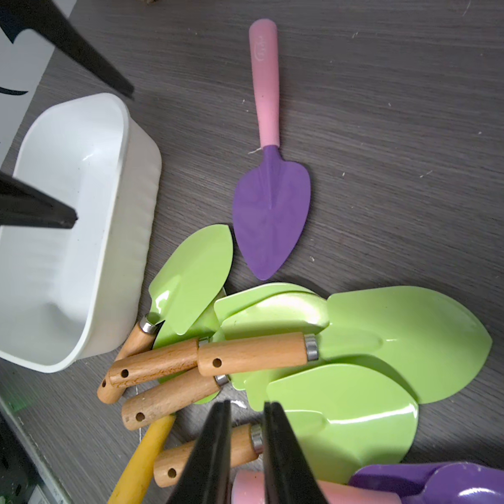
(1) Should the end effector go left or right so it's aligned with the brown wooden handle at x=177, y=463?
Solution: left
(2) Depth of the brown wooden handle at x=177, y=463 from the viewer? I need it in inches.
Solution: 2.8 inches
